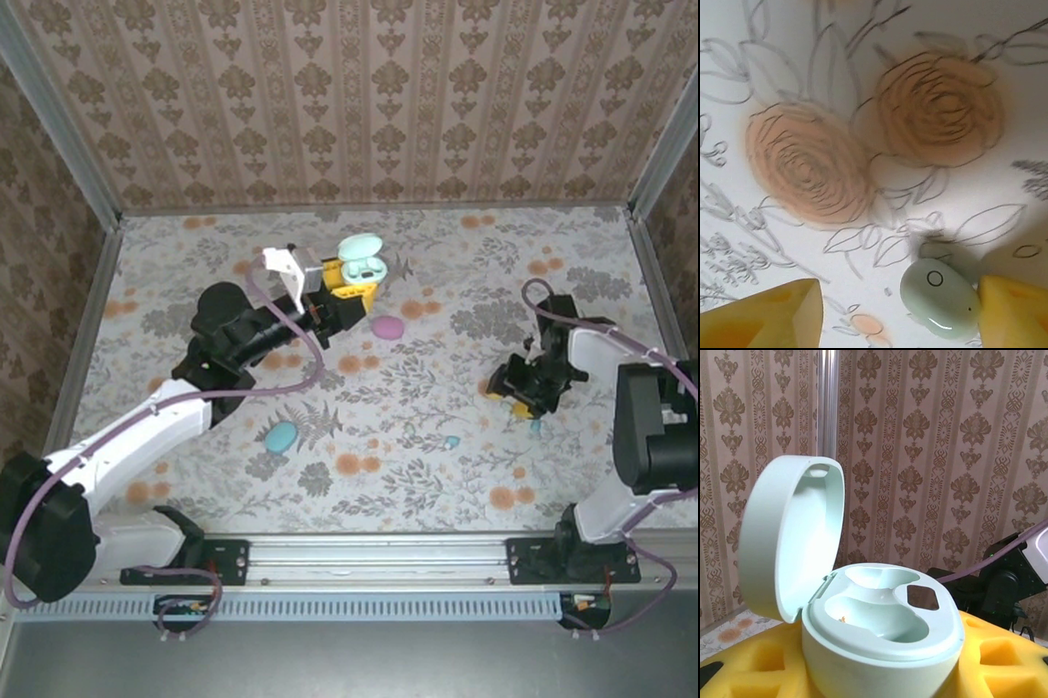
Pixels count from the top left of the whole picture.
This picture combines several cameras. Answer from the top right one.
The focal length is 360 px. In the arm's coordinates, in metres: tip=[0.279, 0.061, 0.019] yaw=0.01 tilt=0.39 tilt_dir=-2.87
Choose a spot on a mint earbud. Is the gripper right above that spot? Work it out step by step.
Mint earbud: pixel (940, 298)
Going straight down, the gripper lands at: (900, 293)
Error right in the picture ~ 0.011 m
Error up in the picture ~ 0.004 m
Picture right, in the arm's axes = (cos(yaw), sin(yaw)) = (cos(0.01), sin(0.01)) = (1.000, 0.010)
Picture up, in the arm's axes = (-sin(yaw), cos(yaw)) = (-0.010, 1.000)
Move = error right * picture right + error up * picture up = 0.011 * (1.000, 0.010) + 0.004 * (-0.010, 1.000) = (0.011, 0.004) m
Target = tip + move = (0.279, 0.061) + (0.011, 0.004) = (0.290, 0.065) m
Distance to move = sqrt(0.011**2 + 0.004**2) = 0.012 m
Lined up (within 0.02 m)? 0.012 < 0.02, so yes
